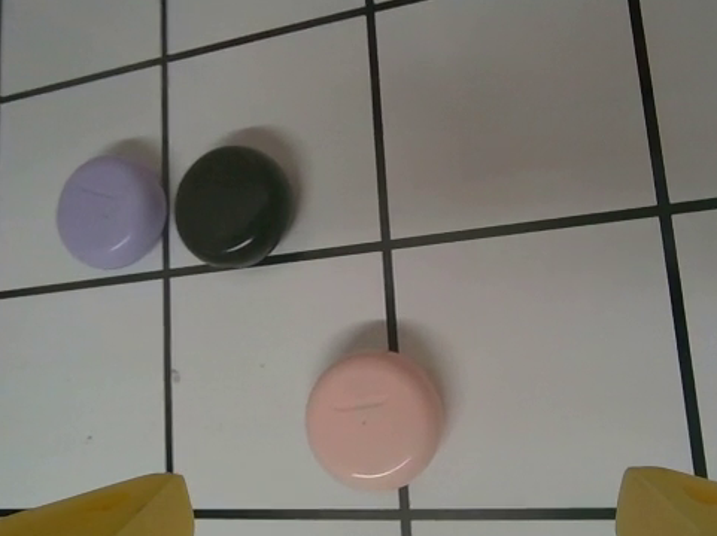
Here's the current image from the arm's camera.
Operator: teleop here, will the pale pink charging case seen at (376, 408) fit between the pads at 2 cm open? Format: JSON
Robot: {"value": false}
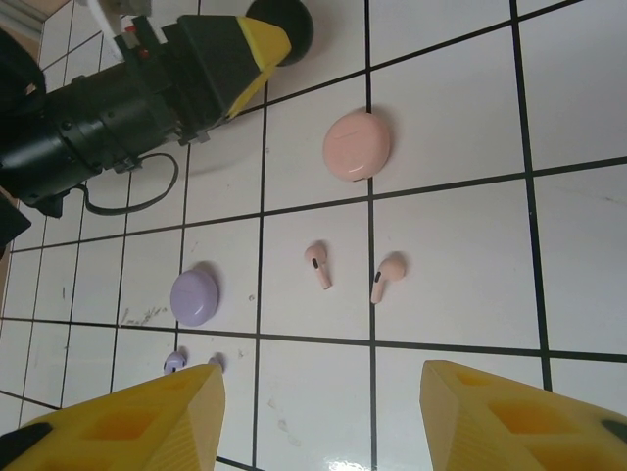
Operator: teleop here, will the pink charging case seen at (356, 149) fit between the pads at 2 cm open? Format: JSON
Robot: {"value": false}
